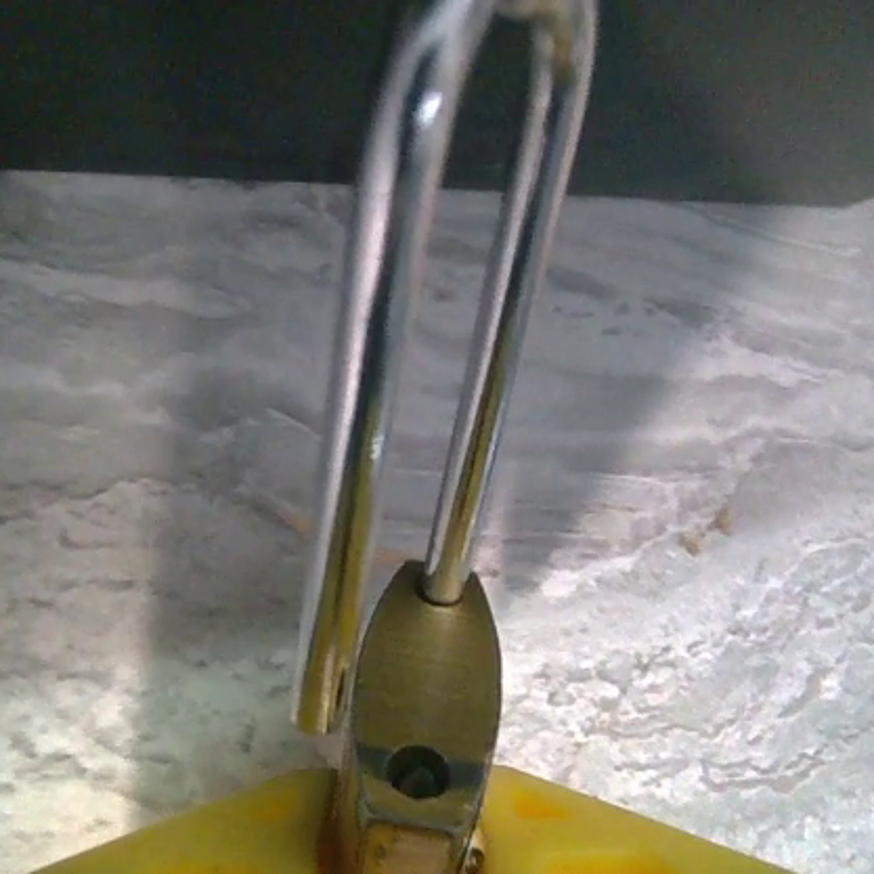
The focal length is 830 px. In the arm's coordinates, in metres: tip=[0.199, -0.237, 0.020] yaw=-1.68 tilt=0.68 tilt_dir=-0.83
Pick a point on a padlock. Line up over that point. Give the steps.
Padlock: at (416, 724)
Going straight down, the gripper lands at: (367, 796)
Error right in the picture ≈ -0.010 m, after correcting for the viewing angle (in raw pixels, the point is right of the landing spot)
Error up in the picture ≈ 0.015 m
Picture right, in the arm's axes = (cos(yaw), sin(yaw)) = (cos(-1.68), sin(-1.68)) = (-0.109, -0.994)
Picture up, in the arm's axes = (-sin(yaw), cos(yaw)) = (0.994, -0.109)
Move = error right × picture right + error up × picture up = -0.010 × (-0.109, -0.994) + 0.015 × (0.994, -0.109) = (0.016, 0.008) m
Target = tip + move = (0.199, -0.237) + (0.016, 0.008) = (0.215, -0.229) m
Length of the move = √(0.016² + 0.008²) = 0.018 m
Lined up before moving (within 0.02 m)? 0.018 < 0.02, so yes
